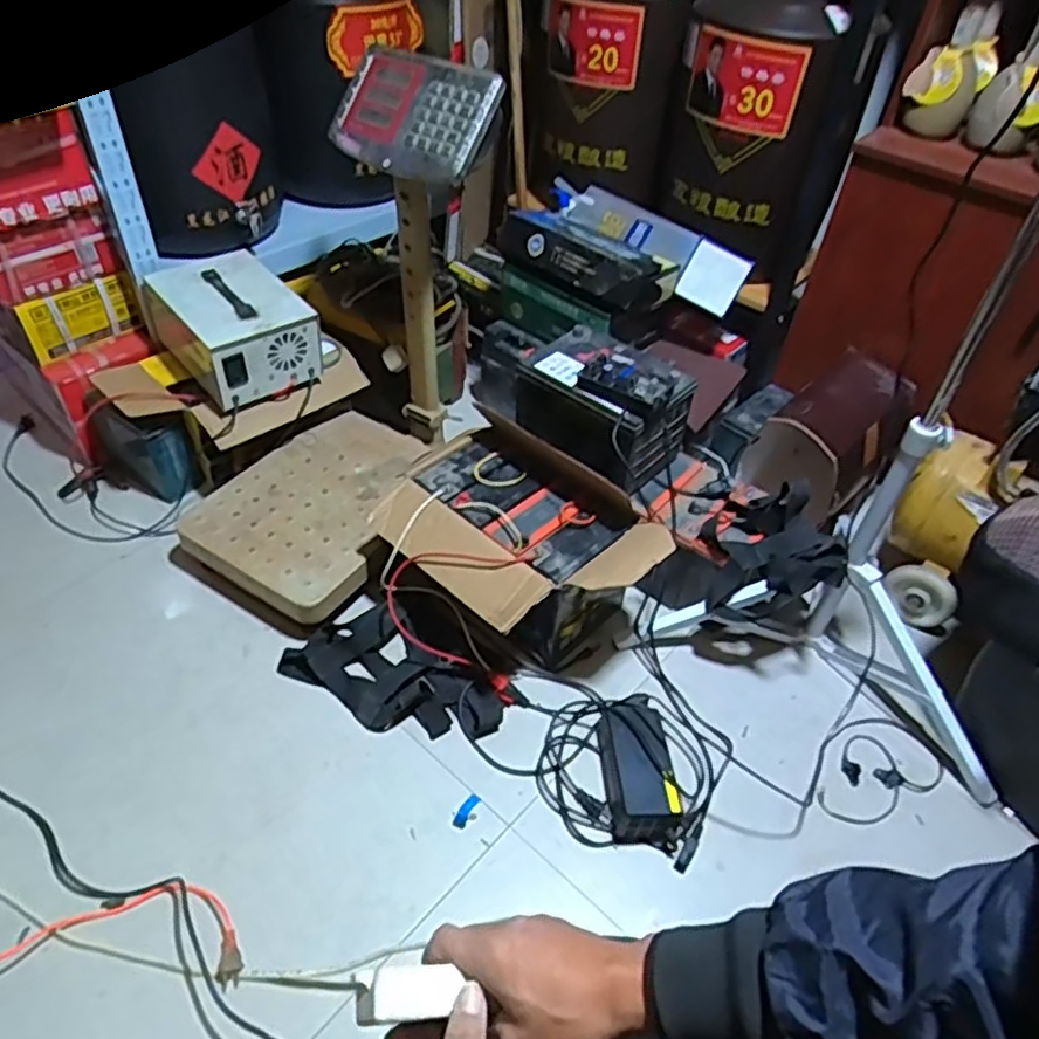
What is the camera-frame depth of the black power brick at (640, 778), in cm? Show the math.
Opposite edges: (627, 698), (654, 845)
True size across the line of sight: about 20.9 cm
Apparent size = sqrt((654 - 627)^2 + (845 - 698)^2) = 149 px
Focal length: about 750 px
Depth = focal length * true size / apparent size = 750 * 20.9 / 149 = 105.2 cm
